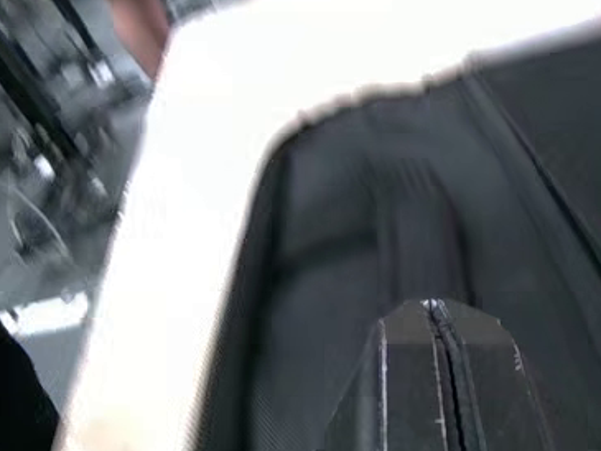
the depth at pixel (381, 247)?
roughly 23.4 centimeters
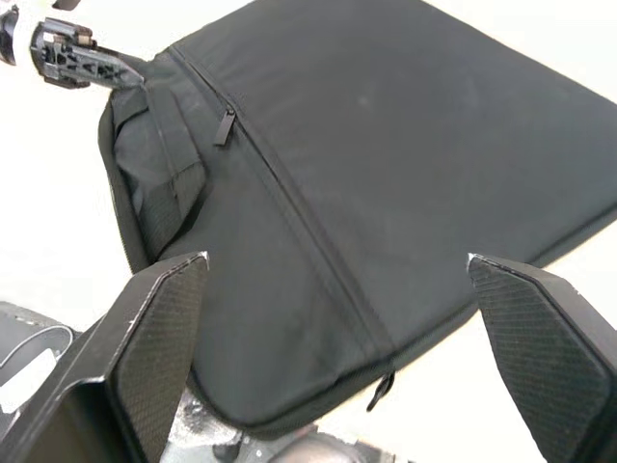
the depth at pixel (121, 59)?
roughly 35.7 centimeters
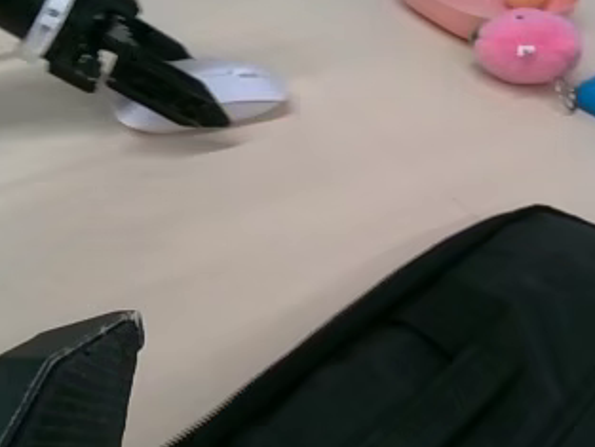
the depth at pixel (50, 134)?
roughly 41.9 centimeters
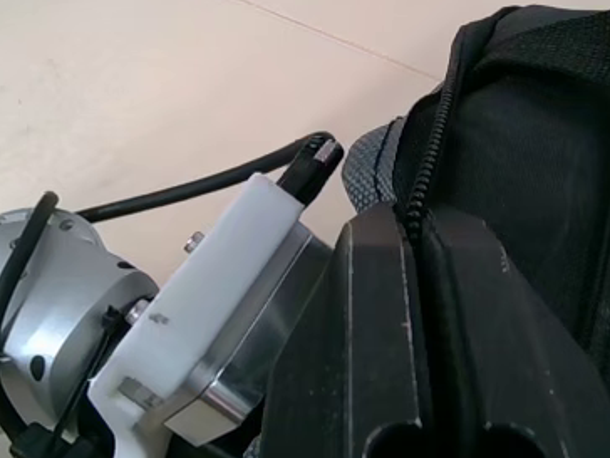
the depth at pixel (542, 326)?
roughly 6.7 centimeters
